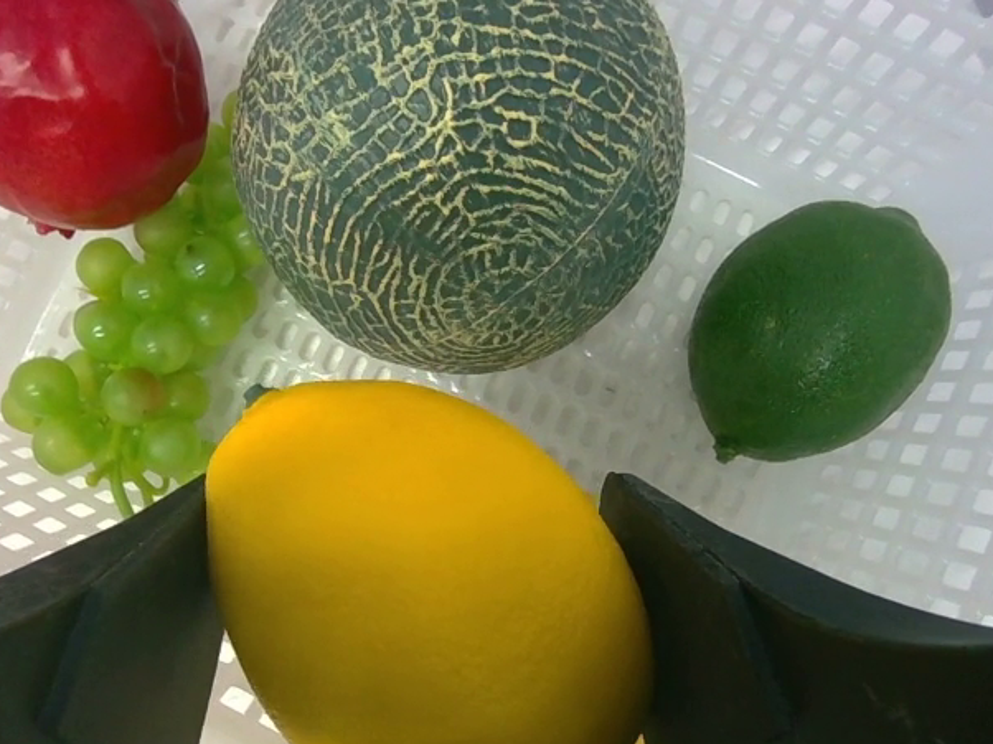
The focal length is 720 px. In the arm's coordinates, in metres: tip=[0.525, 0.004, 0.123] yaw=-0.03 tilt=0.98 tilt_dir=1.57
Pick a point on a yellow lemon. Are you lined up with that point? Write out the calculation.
Yellow lemon: at (426, 594)
Spot straight below the gripper: (420, 482)
Error right in the picture: about 0.003 m
Error up in the picture: about -0.015 m
Picture right, in the arm's axes = (cos(yaw), sin(yaw)) = (cos(-0.03), sin(-0.03)) = (1.000, -0.030)
Picture up, in the arm's axes = (-sin(yaw), cos(yaw)) = (0.030, 1.000)
Move = error right * picture right + error up * picture up = 0.003 * (1.000, -0.030) + (-0.015) * (0.030, 1.000) = (0.003, -0.015) m
Goal = tip + move = (0.525, 0.004) + (0.003, -0.015) = (0.528, -0.011) m
Distance to move = sqrt(0.003^2 + (-0.015)^2) = 0.015 m
Lined up (within 0.02 m)? 0.015 < 0.02, so yes
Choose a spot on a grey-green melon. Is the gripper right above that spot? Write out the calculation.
Grey-green melon: at (459, 174)
Spot straight below the gripper: (420, 482)
Error right in the picture: about 0.008 m
Error up in the picture: about 0.062 m
Picture right, in the arm's axes = (cos(yaw), sin(yaw)) = (cos(-0.03), sin(-0.03)) = (1.000, -0.030)
Picture up, in the arm's axes = (-sin(yaw), cos(yaw)) = (0.030, 1.000)
Move = error right * picture right + error up * picture up = 0.008 * (1.000, -0.030) + 0.062 * (0.030, 1.000) = (0.010, 0.062) m
Goal = tip + move = (0.525, 0.004) + (0.010, 0.062) = (0.535, 0.066) m
Distance to move = sqrt(0.010^2 + 0.062^2) = 0.063 m
Lined up (within 0.02 m)? 0.063 >= 0.02, so no
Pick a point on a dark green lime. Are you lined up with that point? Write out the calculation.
Dark green lime: at (817, 327)
Spot straight below the gripper: (420, 482)
Error right in the picture: about 0.107 m
Error up in the picture: about 0.041 m
Picture right, in the arm's axes = (cos(yaw), sin(yaw)) = (cos(-0.03), sin(-0.03)) = (1.000, -0.030)
Picture up, in the arm's axes = (-sin(yaw), cos(yaw)) = (0.030, 1.000)
Move = error right * picture right + error up * picture up = 0.107 * (1.000, -0.030) + 0.041 * (0.030, 1.000) = (0.108, 0.038) m
Goal = tip + move = (0.525, 0.004) + (0.108, 0.038) = (0.633, 0.042) m
Distance to move = sqrt(0.108^2 + 0.038^2) = 0.114 m
Lined up (within 0.02 m)? 0.114 >= 0.02, so no
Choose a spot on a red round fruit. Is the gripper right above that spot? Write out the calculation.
Red round fruit: at (63, 99)
Spot straight below the gripper: (420, 482)
Error right in the picture: about -0.088 m
Error up in the picture: about 0.091 m
Picture right, in the arm's axes = (cos(yaw), sin(yaw)) = (cos(-0.03), sin(-0.03)) = (1.000, -0.030)
Picture up, in the arm's axes = (-sin(yaw), cos(yaw)) = (0.030, 1.000)
Move = error right * picture right + error up * picture up = -0.088 * (1.000, -0.030) + 0.091 * (0.030, 1.000) = (-0.085, 0.094) m
Goal = tip + move = (0.525, 0.004) + (-0.085, 0.094) = (0.440, 0.098) m
Distance to move = sqrt((-0.085)^2 + 0.094^2) = 0.127 m
Lined up (within 0.02 m)? 0.127 >= 0.02, so no
